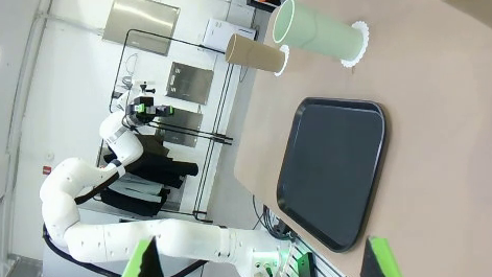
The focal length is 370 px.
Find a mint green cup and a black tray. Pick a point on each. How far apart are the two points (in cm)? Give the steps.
Mint green cup: pixel (303, 27), depth ≈ 64.2 cm
Black tray: pixel (328, 177), depth ≈ 70.5 cm
Offset across the image ≈ 27.8 cm
Depth offset = 70.5 - 64.2 = 6.3 cm
Total distance = √(offset across the image² + depth offset²) = √(27.8² + 6.3²) = 28.5 cm
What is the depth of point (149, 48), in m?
4.390
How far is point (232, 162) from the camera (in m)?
4.346
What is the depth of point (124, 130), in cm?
122.7
